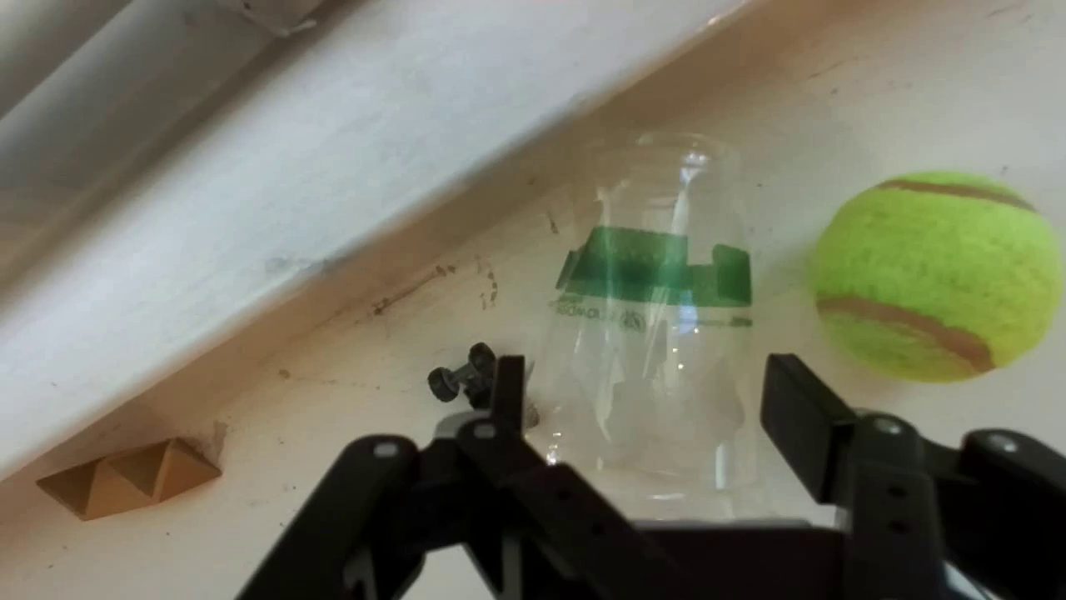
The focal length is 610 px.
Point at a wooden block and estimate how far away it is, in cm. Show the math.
Location: (123, 482)
Edges: (54, 499), (206, 460)
Span in the image = sqrt((206 - 54)^2 + (499 - 460)^2) = 157 px
Real span ≈ 6.1 cm
Distance from the camera = focal length * real span / span in the image = 610 * 6.1 / 157 = 23.7 cm
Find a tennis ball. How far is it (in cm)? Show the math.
Location: (938, 259)
Edges: (937, 172), (937, 381)
Span in the image = 381 - 172 = 209 px
Real span ≈ 5.7 cm
Distance from the camera = focal length * real span / span in the image = 610 * 5.7 / 209 = 16.6 cm
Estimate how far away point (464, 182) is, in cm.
15.7
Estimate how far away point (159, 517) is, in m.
0.265
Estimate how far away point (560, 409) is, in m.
0.220
